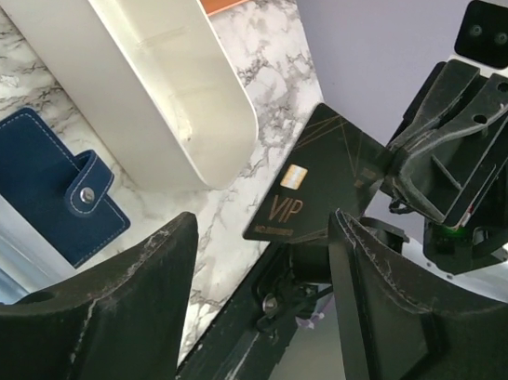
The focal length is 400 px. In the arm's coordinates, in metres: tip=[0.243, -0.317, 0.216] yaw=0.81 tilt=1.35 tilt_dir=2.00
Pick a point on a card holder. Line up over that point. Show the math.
Card holder: at (54, 183)
Where the gripper would land: (11, 242)
Error right in the picture ≈ 0.010 m
Error up in the picture ≈ 0.036 m
Picture right, in the arm's axes = (cos(yaw), sin(yaw)) = (cos(0.81), sin(0.81)) = (0.689, 0.724)
Picture up, in the arm's axes = (-sin(yaw), cos(yaw)) = (-0.724, 0.689)
Move = error right × picture right + error up × picture up = 0.010 × (0.689, 0.724) + 0.036 × (-0.724, 0.689) = (-0.019, 0.032) m
Goal = tip + move = (0.243, -0.317) + (-0.019, 0.032) = (0.224, -0.285) m
Distance to move = √((-0.019)² + 0.032²) = 0.037 m
Lined up to begin with (within 0.02 m)? 0.037 ≥ 0.02, so no
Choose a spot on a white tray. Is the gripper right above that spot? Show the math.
White tray: at (168, 72)
Where the gripper would land: (11, 242)
Error right in the picture ≈ 0.114 m
Error up in the picture ≈ 0.165 m
Picture right, in the arm's axes = (cos(yaw), sin(yaw)) = (cos(0.81), sin(0.81)) = (0.689, 0.724)
Picture up, in the arm's axes = (-sin(yaw), cos(yaw)) = (-0.724, 0.689)
Move = error right × picture right + error up × picture up = 0.114 × (0.689, 0.724) + 0.165 × (-0.724, 0.689) = (-0.041, 0.196) m
Goal = tip + move = (0.243, -0.317) + (-0.041, 0.196) = (0.202, -0.121) m
Distance to move = √((-0.041)² + 0.196²) = 0.200 m
Lined up (within 0.02 m)? 0.200 ≥ 0.02, so no
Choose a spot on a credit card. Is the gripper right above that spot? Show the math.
Credit card: at (333, 170)
Where the gripper would land: (11, 242)
Error right in the picture ≈ 0.020 m
Error up in the picture ≈ 0.021 m
Picture right, in the arm's axes = (cos(yaw), sin(yaw)) = (cos(0.81), sin(0.81)) = (0.689, 0.724)
Picture up, in the arm's axes = (-sin(yaw), cos(yaw)) = (-0.724, 0.689)
Move = error right × picture right + error up × picture up = 0.020 × (0.689, 0.724) + 0.021 × (-0.724, 0.689) = (-0.001, 0.029) m
Goal = tip + move = (0.243, -0.317) + (-0.001, 0.029) = (0.242, -0.288) m
Distance to move = √((-0.001)² + 0.029²) = 0.029 m
Lined up (within 0.02 m)? 0.029 ≥ 0.02, so no
